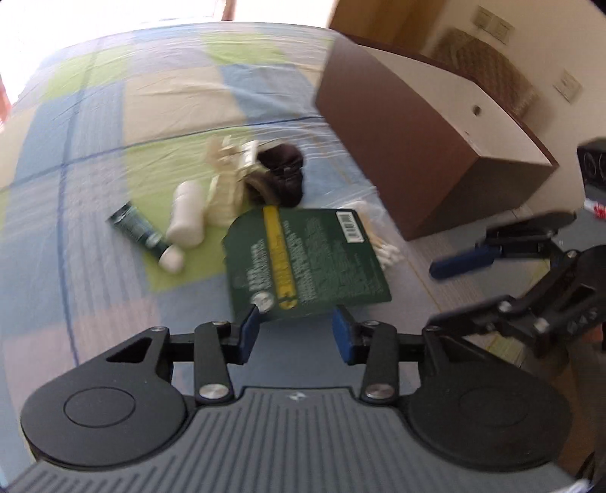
1. Which word wrongly describes where the green tube is relative to the dark scrunchie, right or left?
right
2. Which side edge of the frame is the green tube farthest from: right or left?
right
3. If the dark scrunchie were knocked directly away from the white bottle at column 188, row 216, would it slide toward the left or right edge of the picture?
right
